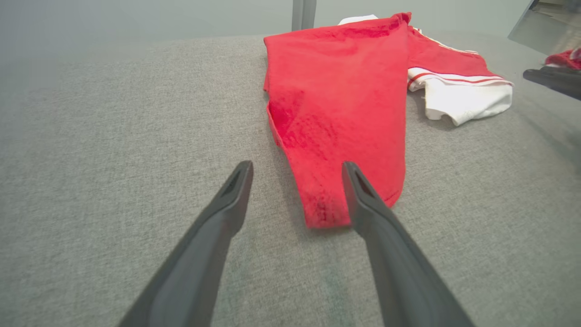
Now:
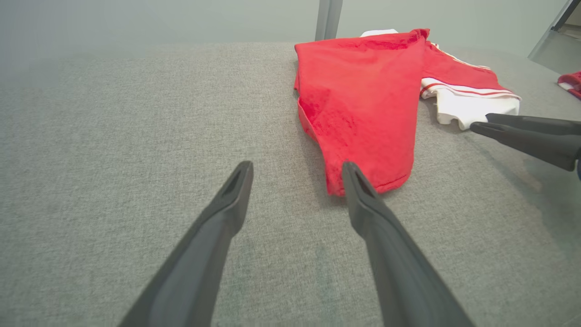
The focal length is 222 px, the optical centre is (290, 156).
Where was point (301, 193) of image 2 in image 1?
[274, 224]
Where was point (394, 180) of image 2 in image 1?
[384, 197]
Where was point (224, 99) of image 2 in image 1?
[182, 108]
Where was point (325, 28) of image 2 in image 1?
[301, 17]
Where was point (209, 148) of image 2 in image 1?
[160, 174]
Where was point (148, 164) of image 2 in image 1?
[83, 201]
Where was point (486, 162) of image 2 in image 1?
[484, 162]
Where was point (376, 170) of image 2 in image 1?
hidden
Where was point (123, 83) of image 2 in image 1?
[63, 97]
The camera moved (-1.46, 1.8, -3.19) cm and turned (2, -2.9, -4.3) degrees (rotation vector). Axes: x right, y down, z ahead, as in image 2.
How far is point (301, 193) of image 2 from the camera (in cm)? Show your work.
In image 1: (274, 224)
Lens distortion: small
Without the rotation = (274, 224) rotated by (-2, 2.9, 4.3) degrees = (280, 231)
Parallax in y = 231 − 193 = 38 px
Pixels from centre = 231 − 156 = 75 px
Depth = (focal length × move down − pixels from centre × move ahead) / parallax = (222 × 1.8 − 75 × (-3.19)) / 38 = (399.6 − (-239.25)) / 38 = 638.85 / 38 = 16.8 cm
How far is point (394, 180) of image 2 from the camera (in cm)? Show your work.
In image 1: (384, 197)
Lens distortion: small
Without the rotation = (384, 197) rotated by (-2, 2.9, 4.3) degrees = (395, 214)
Parallax in y = 214 − 180 = 34 px
Pixels from centre = 214 − 156 = 58 px
Depth = (focal length × move down − pixels from centre × move ahead) / parallax = (222 × 1.8 − 58 × (-3.19)) / 34 = (399.6 − (-185.02)) / 34 = 584.62 / 34 = 17.2 cm
